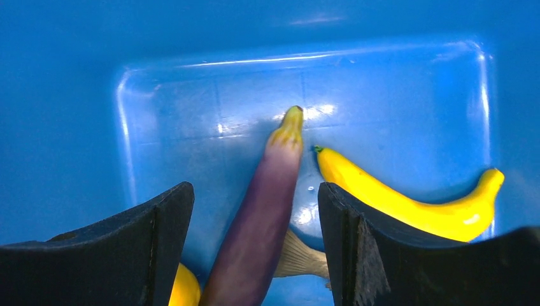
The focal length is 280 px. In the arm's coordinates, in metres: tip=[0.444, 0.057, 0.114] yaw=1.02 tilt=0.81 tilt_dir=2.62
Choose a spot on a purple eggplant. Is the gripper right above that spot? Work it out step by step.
Purple eggplant: at (246, 261)
Where the gripper would land: (259, 172)
Error right in the image ≈ -0.009 m
Error up in the image ≈ -0.065 m
Image right, in the arm's axes = (cos(yaw), sin(yaw)) = (cos(1.02), sin(1.02)) = (0.523, 0.852)
Image up, in the arm's axes = (-sin(yaw), cos(yaw)) = (-0.852, 0.523)
Move = error right × image right + error up × image up = -0.009 × (0.523, 0.852) + (-0.065) × (-0.852, 0.523) = (0.051, -0.042) m
Goal = tip + move = (0.444, 0.057) + (0.051, -0.042) = (0.495, 0.015) m
Distance to move = √(0.051² + (-0.042)²) = 0.066 m
Lined up (within 0.02 m)? 0.066 ≥ 0.02, so no
